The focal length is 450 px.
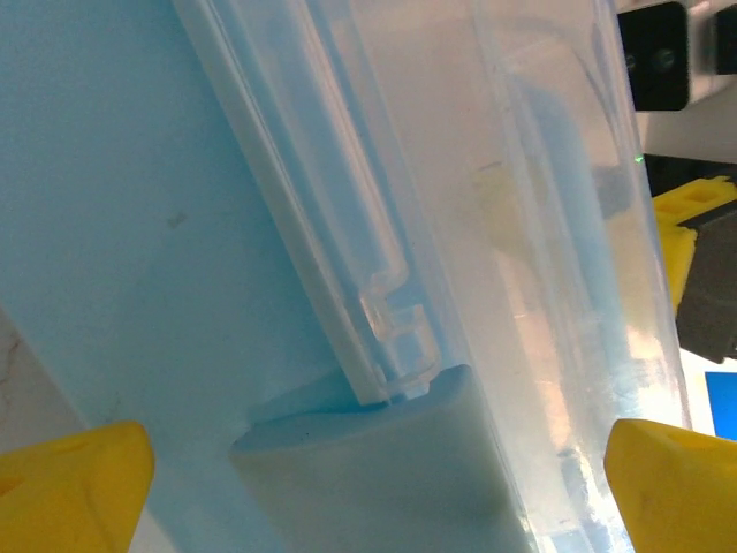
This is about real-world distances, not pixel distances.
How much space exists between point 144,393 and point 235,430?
0.022 metres

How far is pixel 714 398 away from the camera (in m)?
0.635

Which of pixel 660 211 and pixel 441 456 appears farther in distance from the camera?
pixel 660 211

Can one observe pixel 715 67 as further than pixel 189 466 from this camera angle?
Yes

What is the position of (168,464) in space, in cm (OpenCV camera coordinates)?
(-4.7, 4.4, 10.6)

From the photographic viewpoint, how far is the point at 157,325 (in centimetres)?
10.2

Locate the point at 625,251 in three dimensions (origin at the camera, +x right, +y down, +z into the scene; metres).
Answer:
(0.079, -0.007, 0.138)

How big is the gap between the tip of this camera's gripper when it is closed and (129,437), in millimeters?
49

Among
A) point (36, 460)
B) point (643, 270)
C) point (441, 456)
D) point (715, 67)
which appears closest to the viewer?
point (36, 460)

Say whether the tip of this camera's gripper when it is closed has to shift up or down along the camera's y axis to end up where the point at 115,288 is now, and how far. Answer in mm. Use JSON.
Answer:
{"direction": "up", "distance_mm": 32}

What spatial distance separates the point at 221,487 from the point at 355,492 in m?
0.035

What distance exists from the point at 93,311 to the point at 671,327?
15.5 cm

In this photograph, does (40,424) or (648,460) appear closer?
(648,460)

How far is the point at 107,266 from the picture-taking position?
0.099 m

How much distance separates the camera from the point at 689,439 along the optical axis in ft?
0.259

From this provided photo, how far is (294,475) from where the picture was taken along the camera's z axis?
98 millimetres

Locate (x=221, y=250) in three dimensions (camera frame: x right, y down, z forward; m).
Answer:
(-0.033, -0.006, 0.103)

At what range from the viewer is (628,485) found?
0.086m

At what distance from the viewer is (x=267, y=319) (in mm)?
106

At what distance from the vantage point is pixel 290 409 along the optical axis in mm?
108

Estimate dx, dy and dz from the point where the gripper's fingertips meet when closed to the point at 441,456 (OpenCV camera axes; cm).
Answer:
(1.4, 0.3, 0.2)

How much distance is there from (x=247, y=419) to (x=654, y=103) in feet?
0.650

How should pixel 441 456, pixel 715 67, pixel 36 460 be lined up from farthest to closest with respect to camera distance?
pixel 715 67, pixel 441 456, pixel 36 460

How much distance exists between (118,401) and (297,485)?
0.045 meters

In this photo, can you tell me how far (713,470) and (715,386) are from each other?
0.720 m

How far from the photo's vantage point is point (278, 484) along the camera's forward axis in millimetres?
100

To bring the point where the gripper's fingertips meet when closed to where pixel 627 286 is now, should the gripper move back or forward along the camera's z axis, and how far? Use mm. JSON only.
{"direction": "forward", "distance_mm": 46}
